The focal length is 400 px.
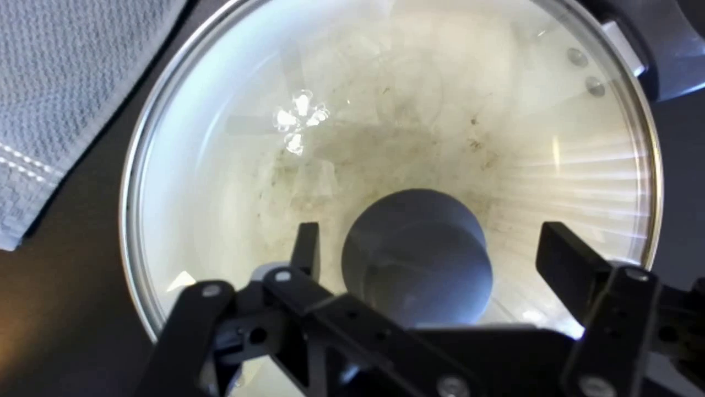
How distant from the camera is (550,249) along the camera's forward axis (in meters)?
0.151

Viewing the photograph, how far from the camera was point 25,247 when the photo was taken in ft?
0.853

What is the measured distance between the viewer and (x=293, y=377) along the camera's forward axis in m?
0.108

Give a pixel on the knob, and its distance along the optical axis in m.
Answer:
[413, 248], 0.160 m

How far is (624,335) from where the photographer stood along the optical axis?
8.6 centimetres

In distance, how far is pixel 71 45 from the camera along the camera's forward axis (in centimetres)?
23.1

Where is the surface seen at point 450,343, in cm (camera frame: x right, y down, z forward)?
(2.2, 3.3, 9.2)

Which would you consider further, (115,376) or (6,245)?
(115,376)

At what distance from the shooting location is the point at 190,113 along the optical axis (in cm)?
19.6

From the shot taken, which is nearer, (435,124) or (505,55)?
(505,55)

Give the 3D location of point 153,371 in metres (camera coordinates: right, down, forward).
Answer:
(-0.040, 0.035, 0.082)

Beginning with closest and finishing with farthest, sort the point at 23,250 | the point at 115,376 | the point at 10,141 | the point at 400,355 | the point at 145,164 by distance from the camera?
the point at 400,355 → the point at 145,164 → the point at 10,141 → the point at 23,250 → the point at 115,376

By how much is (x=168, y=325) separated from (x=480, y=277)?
0.116m

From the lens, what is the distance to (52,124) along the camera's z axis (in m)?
0.236

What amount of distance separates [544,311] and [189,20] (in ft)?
0.948

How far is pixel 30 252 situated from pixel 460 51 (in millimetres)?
299

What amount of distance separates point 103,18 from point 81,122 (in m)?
0.061

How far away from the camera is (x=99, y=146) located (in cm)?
25.2
